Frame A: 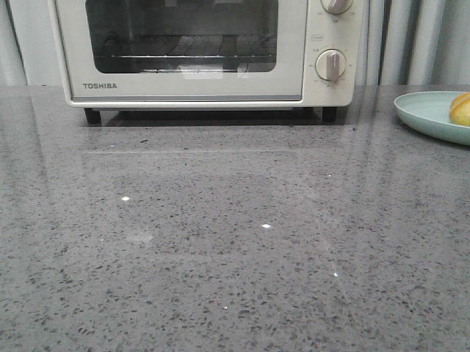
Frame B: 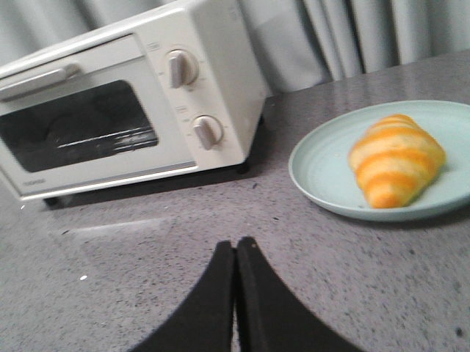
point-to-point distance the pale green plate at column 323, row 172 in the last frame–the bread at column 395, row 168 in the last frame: 3.8 inches
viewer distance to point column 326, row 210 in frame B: 13.7 inches
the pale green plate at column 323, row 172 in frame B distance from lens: 15.6 inches
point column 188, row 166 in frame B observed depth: 17.8 inches
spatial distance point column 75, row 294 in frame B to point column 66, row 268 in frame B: 2.1 inches
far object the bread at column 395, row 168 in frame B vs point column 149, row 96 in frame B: point column 149, row 96 in frame B
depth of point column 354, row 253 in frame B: 11.5 inches
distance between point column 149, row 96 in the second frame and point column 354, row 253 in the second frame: 10.9 inches
